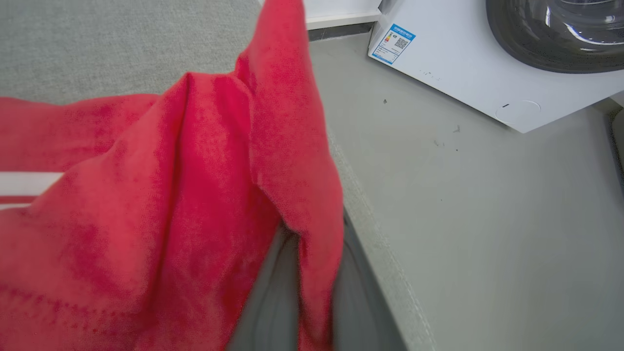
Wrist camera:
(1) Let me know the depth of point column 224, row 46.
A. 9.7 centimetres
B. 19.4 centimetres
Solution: B
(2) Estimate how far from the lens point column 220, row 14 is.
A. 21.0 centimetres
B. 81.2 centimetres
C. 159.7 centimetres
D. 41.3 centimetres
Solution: A
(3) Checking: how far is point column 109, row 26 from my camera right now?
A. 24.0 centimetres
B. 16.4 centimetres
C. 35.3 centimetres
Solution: B
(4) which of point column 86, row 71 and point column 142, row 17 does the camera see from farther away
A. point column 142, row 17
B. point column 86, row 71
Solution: A
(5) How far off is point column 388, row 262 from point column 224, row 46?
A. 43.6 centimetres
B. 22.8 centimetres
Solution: B
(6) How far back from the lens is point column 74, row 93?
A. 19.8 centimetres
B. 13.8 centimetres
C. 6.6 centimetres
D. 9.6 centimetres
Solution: B
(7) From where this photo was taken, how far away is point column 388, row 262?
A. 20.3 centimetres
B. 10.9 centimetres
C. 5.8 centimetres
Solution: A
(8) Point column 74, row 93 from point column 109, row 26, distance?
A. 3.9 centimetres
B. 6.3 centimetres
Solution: B
